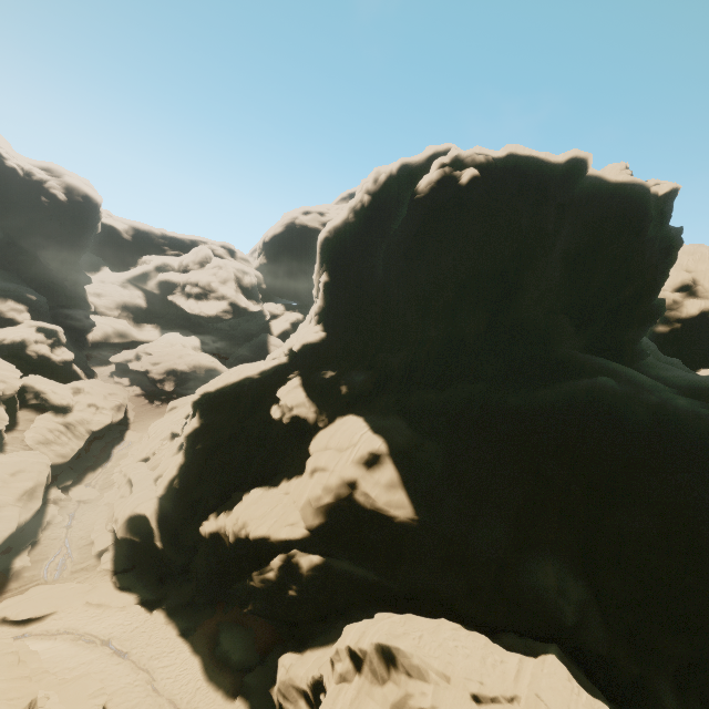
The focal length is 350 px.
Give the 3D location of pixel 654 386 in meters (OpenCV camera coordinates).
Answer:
(24.87, 2.62, 29.42)

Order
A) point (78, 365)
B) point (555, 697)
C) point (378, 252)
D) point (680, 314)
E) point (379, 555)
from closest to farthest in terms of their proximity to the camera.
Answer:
point (555, 697) → point (379, 555) → point (378, 252) → point (78, 365) → point (680, 314)

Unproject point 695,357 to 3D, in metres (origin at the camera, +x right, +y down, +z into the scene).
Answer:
(76.03, 0.62, 79.12)

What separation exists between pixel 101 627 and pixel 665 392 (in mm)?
47290

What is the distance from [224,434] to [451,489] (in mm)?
20239

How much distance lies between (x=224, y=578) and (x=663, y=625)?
29.3 meters

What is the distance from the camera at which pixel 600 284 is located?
33531 mm

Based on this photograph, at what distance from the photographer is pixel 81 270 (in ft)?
235

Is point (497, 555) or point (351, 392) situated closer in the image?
point (497, 555)

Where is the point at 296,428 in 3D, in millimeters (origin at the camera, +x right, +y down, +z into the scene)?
(-5114, 6478, 31172)

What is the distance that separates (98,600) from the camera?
2864 centimetres

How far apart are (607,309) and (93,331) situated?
3413 inches

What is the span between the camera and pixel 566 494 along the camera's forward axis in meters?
26.5

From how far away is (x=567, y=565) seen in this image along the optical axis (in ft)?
77.5

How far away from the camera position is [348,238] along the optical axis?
3419 centimetres

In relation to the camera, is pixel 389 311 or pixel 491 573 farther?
pixel 389 311

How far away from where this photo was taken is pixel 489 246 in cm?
2967

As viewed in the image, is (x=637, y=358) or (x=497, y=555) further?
(x=637, y=358)

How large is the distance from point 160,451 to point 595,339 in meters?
48.8

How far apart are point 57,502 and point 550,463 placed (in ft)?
154

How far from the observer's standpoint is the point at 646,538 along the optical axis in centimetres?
2211

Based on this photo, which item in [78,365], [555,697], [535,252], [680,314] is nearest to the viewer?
[555,697]

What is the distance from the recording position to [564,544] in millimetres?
24531
